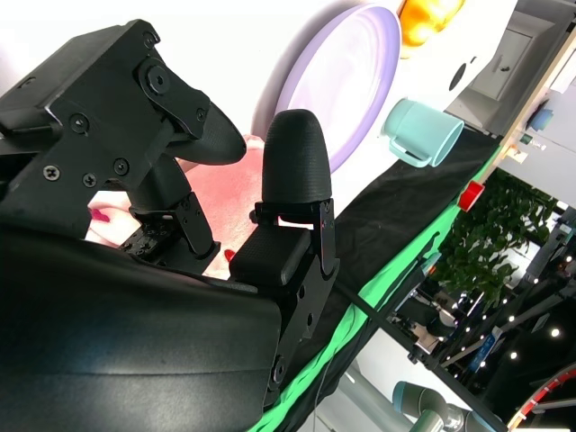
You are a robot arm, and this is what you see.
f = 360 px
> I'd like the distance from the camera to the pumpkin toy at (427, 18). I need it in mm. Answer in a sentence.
Relative to the camera, the pumpkin toy at (427, 18) sits at a depth of 373 millimeters.
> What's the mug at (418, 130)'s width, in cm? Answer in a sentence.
The true width of the mug at (418, 130) is 10.6 centimeters.
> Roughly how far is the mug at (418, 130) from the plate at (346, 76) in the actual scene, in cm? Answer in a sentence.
A string stretched from the mug at (418, 130) to the plate at (346, 76) would measure 19.4 centimeters.
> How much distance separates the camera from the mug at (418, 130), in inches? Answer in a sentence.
From the lens, the mug at (418, 130) is about 20.1 inches away.
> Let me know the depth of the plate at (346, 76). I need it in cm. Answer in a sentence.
Measured from the camera, the plate at (346, 76) is 36.7 centimeters away.
